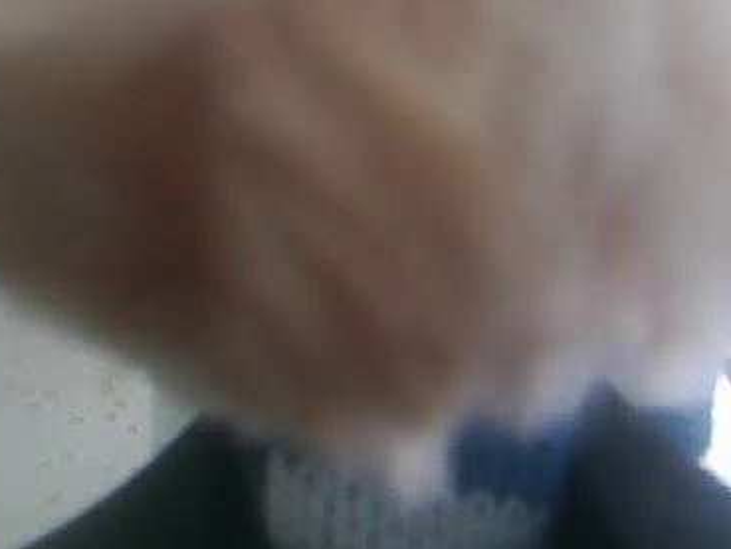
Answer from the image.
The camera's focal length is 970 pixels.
Check: the spot at 14,494 nearer than 500 mm to camera?
Yes
What is the depth value of the spot at 18,427? Answer in a sentence.
The spot at 18,427 has a depth from the camera of 227 mm.
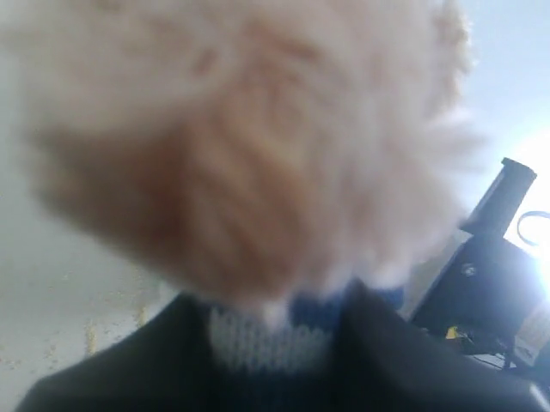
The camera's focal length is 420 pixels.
Check: the spot at 23,326 nearer than 300 mm to camera?
Yes
What is the depth value of the spot at 43,213? Answer in a sentence.
The spot at 43,213 has a depth from the camera of 247 mm.
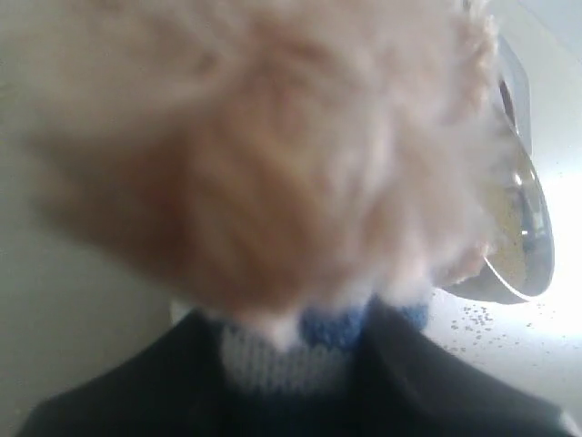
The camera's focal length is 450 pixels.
Check: the spot at 578,35 nearer than 1700 mm to camera?
Yes
What is the depth value of the spot at 490,327? Answer in a sentence.
The spot at 490,327 has a depth from the camera of 336 mm.
